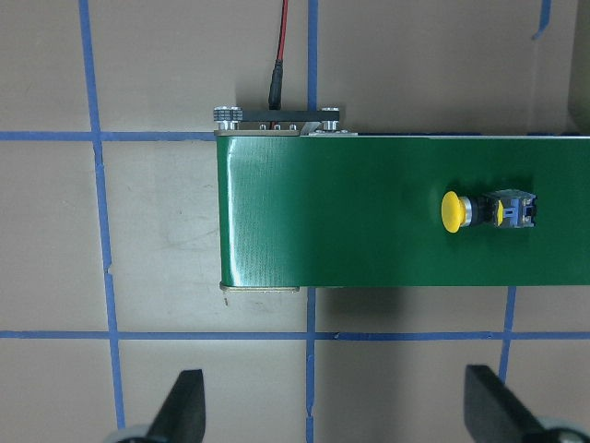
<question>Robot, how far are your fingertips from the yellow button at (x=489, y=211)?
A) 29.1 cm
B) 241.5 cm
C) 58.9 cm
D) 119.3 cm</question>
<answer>A</answer>
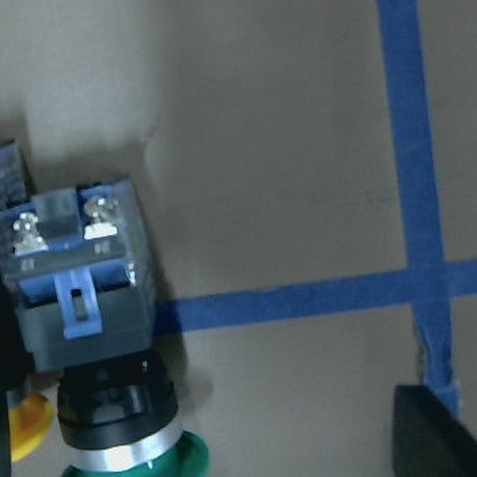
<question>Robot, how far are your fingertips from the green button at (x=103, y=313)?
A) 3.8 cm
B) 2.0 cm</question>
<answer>A</answer>
